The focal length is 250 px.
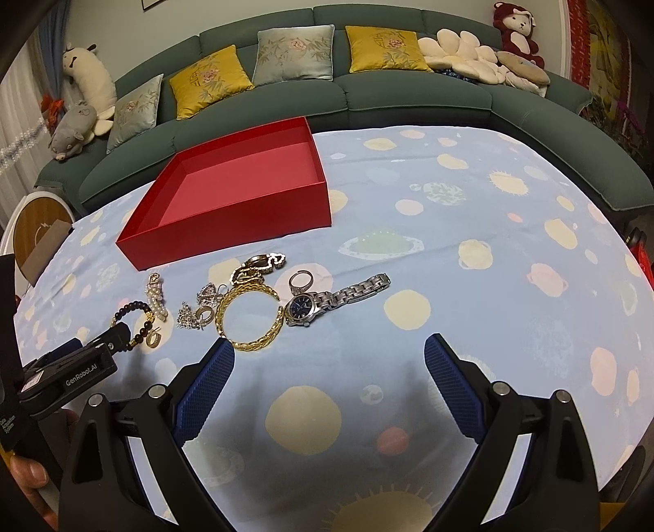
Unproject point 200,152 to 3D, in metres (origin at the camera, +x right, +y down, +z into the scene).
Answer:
(-0.222, -0.197, 0.367)

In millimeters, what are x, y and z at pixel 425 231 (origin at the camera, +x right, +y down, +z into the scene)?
(93, -33, 225)

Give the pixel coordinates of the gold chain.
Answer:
[250,317]

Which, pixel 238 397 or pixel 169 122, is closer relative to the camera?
pixel 238 397

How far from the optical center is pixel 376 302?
0.183m

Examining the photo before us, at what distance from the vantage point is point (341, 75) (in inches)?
40.08

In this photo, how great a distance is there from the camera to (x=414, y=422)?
0.403 ft

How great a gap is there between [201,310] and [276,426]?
11.7 cm

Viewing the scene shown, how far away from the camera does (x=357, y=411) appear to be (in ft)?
0.437

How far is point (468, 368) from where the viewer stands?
0.262 feet

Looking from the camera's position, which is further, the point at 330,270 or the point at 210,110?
the point at 210,110

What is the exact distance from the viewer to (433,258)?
20.2cm

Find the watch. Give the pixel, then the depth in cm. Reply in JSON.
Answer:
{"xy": [327, 301], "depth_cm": 18.0}

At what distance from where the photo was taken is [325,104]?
0.794 m

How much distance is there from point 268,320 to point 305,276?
0.156 feet

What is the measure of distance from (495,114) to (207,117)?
122.2 cm

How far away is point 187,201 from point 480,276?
0.378 meters

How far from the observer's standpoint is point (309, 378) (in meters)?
0.151

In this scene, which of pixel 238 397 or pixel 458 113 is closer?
pixel 238 397
